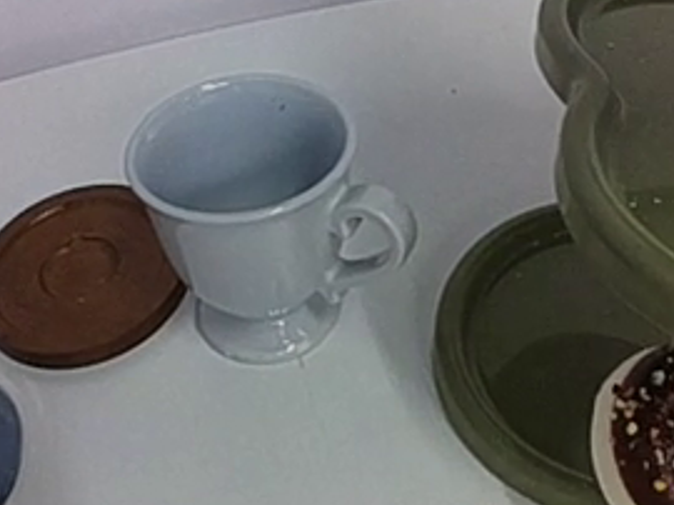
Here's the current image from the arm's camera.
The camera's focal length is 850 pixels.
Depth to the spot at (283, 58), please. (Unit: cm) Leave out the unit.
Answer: 52.2
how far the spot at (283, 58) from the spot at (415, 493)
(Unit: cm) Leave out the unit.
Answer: 30.5
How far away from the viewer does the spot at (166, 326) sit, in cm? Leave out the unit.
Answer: 37.8
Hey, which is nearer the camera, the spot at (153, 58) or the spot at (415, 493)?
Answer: spot at (415, 493)
